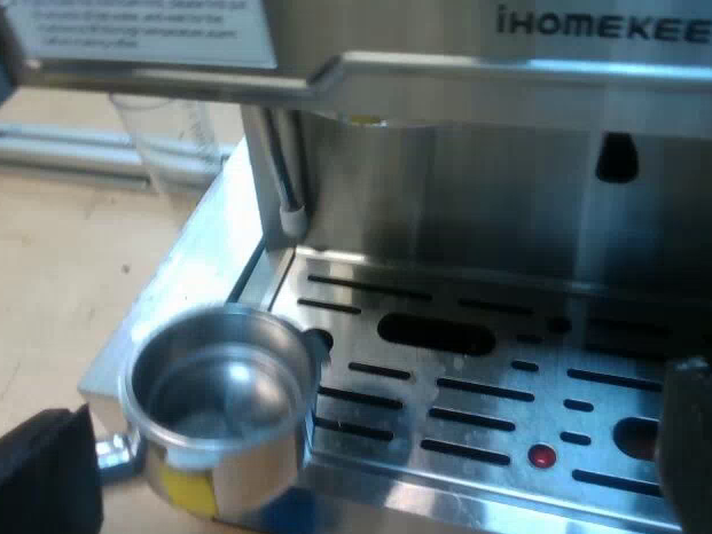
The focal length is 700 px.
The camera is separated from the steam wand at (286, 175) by 33.7 centimeters.
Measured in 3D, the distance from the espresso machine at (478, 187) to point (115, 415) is 21.1 centimeters.
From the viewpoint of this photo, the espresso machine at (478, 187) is 31.5 centimeters away.
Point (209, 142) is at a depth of 42.8 centimeters.
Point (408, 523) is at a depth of 28.0 centimeters.
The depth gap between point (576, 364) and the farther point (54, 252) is 18.0 centimeters.
